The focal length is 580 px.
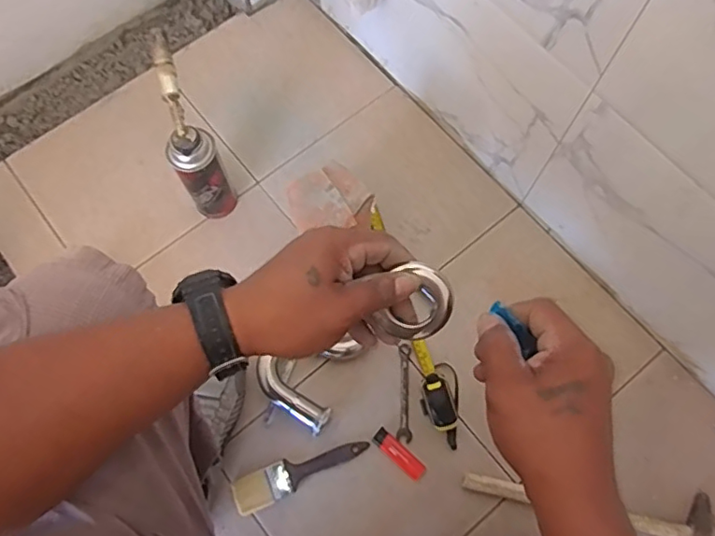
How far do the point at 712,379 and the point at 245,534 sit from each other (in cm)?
68.0

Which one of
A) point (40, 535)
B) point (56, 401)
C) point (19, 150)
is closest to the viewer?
point (56, 401)

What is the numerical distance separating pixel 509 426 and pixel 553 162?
54.0 cm

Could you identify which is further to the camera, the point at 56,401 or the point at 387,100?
the point at 387,100

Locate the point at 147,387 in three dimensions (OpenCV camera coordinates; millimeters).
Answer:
(-125, 71, 342)

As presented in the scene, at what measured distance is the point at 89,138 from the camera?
3.227 feet

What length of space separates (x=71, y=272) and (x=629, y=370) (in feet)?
2.47

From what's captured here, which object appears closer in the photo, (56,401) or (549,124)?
(56,401)

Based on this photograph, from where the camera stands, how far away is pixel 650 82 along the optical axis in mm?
579

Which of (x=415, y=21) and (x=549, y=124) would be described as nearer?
(x=549, y=124)

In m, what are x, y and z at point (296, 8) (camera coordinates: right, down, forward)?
(-0.113, -0.481, 1.068)

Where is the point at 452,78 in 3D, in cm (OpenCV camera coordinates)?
(14.6, -28.9, 88.1)

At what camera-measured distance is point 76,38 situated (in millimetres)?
1008

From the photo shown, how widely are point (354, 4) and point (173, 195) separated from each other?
1.361 ft

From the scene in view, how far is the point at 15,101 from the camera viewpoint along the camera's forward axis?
100.9 cm

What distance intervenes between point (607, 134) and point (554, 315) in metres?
0.40

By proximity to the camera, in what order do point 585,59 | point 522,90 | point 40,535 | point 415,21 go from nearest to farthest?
point 40,535, point 585,59, point 522,90, point 415,21

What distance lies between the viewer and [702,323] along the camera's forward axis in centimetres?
75.5

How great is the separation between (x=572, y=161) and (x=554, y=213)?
0.442ft

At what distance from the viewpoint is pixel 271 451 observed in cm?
80.5

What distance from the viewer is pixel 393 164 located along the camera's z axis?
92.7cm

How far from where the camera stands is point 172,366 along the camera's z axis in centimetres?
34.5

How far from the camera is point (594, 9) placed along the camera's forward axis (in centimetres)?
57.8
